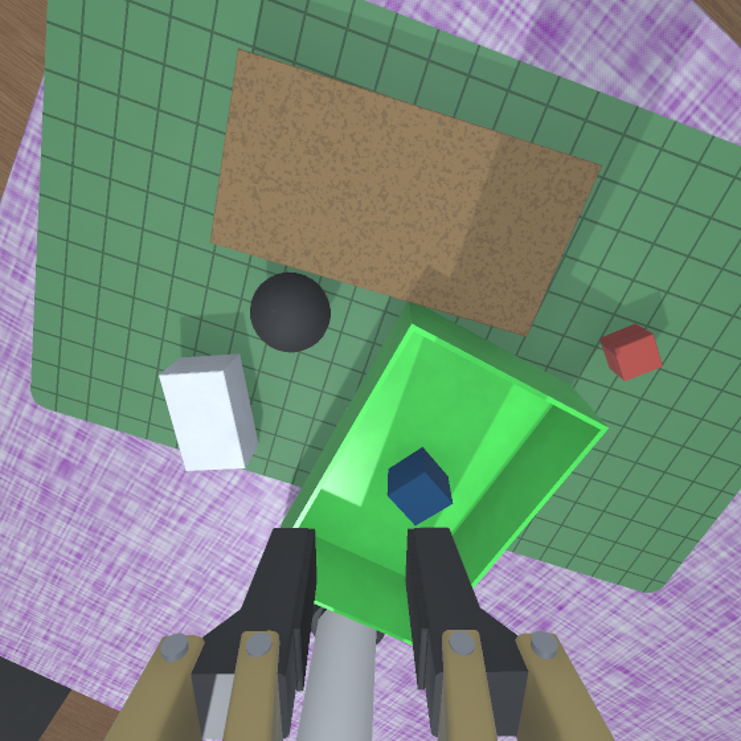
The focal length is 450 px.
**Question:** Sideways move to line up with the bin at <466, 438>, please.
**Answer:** Right 10cm.

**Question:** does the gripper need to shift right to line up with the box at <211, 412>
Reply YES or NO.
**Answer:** NO.

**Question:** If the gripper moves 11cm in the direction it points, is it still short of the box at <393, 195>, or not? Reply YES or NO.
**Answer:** YES.

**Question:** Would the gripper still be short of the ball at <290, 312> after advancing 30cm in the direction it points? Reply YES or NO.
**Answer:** NO.

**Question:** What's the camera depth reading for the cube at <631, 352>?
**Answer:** Approx. 37cm.

